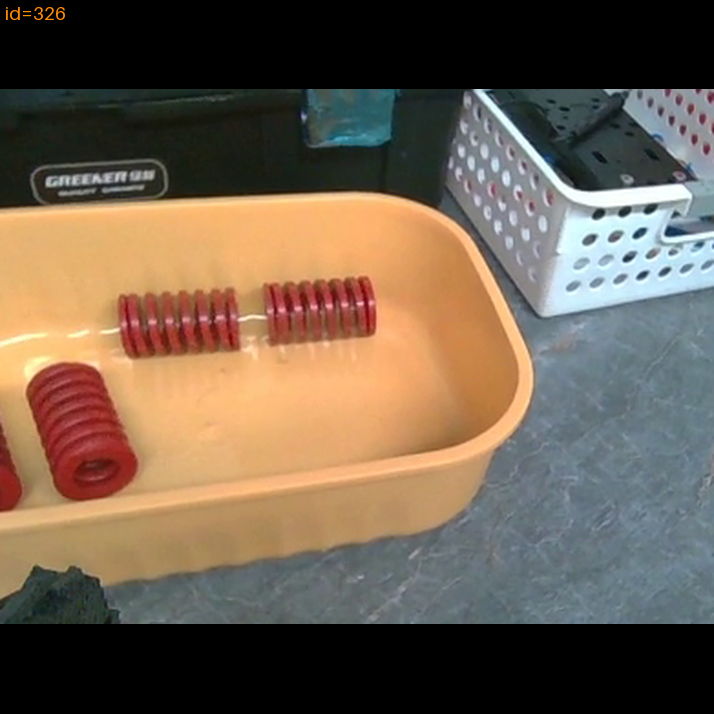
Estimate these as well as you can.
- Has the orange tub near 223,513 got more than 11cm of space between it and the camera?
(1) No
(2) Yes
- (2) Yes
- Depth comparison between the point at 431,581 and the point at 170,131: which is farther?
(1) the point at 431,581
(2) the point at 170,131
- (2) the point at 170,131
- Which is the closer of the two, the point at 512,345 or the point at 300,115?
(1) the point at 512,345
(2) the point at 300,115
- (1) the point at 512,345
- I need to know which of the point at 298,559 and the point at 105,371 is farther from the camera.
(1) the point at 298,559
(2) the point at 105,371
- (2) the point at 105,371
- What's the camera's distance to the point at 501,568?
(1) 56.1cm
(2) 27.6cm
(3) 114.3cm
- (2) 27.6cm
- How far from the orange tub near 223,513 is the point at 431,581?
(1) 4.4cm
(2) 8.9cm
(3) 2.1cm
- (2) 8.9cm
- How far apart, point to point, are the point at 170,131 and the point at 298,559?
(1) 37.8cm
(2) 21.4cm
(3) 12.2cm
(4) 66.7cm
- (2) 21.4cm
